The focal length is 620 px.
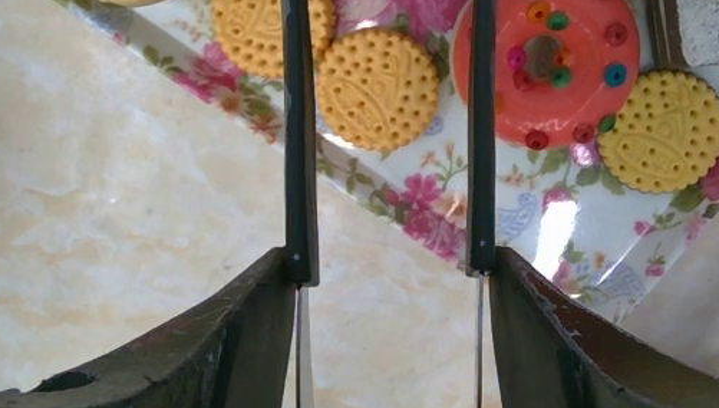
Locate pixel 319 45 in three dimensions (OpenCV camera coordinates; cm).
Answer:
(-1.5, -6.0, 23.6)

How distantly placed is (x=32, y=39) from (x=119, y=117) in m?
0.048

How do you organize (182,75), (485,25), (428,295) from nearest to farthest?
(485,25), (182,75), (428,295)

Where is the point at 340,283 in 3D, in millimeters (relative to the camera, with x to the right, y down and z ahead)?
(-8, 35, 280)

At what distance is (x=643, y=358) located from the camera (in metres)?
0.082

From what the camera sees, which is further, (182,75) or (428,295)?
(428,295)

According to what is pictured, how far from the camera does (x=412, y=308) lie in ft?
0.914

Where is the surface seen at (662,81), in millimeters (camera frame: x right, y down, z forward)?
(115, -47, 225)

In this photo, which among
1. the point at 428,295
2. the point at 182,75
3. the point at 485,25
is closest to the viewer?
the point at 485,25

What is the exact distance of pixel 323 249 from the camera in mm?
276

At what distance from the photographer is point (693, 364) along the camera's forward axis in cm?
26.7

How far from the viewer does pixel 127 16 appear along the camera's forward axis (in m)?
0.252

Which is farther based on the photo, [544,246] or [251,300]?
[544,246]

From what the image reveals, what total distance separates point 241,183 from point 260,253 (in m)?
0.033

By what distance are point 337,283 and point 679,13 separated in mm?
174

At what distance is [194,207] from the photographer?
11.01 inches

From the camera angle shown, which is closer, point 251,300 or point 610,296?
point 251,300

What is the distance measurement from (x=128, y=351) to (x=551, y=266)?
205 mm

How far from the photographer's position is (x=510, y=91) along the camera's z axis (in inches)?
8.41

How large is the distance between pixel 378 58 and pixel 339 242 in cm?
8.4

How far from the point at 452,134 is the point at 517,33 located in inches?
2.14

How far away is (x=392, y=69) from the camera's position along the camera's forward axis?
234 mm

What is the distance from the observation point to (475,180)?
13.8 centimetres
